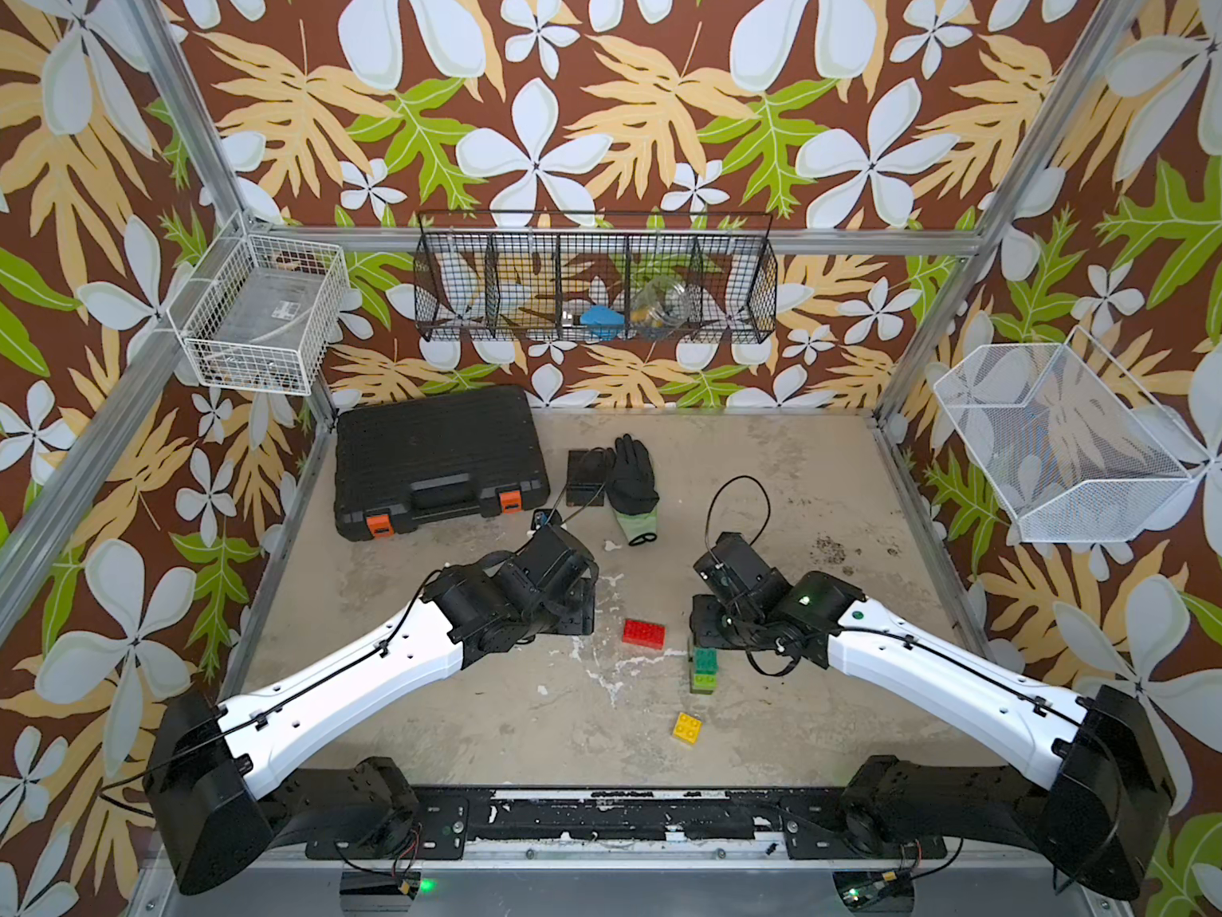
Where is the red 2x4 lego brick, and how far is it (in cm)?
(654, 636), 89.7 cm
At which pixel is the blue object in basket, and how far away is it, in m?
(607, 324), 0.954 m
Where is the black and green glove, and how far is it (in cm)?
(632, 494), 107.9 cm
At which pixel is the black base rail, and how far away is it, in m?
(793, 830), 0.752 m
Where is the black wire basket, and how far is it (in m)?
(506, 275), 0.987 m
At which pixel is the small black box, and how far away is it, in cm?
(587, 478), 106.1 cm
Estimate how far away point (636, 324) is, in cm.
93.6
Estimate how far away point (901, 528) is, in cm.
105.0
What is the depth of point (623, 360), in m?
1.164
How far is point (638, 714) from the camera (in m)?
0.850
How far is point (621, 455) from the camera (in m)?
1.136
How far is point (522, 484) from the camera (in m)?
1.015
